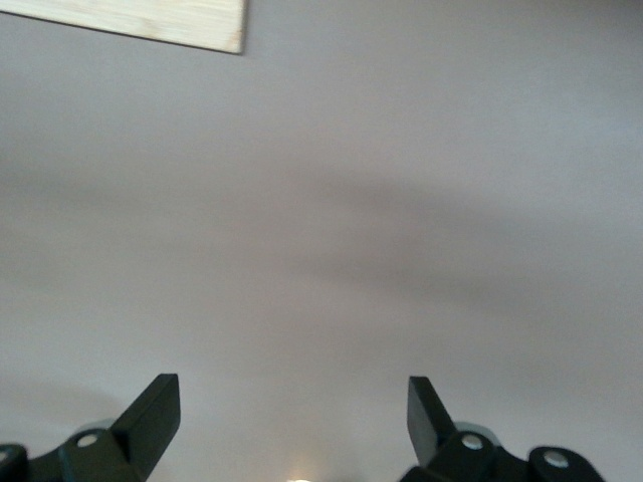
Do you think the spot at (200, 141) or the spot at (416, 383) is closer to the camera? spot at (416, 383)
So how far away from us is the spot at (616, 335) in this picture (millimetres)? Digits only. 589
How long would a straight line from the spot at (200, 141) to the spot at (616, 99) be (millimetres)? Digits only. 508
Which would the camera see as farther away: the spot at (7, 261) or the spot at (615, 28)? spot at (7, 261)
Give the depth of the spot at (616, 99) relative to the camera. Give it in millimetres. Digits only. 466
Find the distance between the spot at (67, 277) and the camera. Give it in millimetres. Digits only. 536
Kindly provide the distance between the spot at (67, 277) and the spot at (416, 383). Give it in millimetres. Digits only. 555
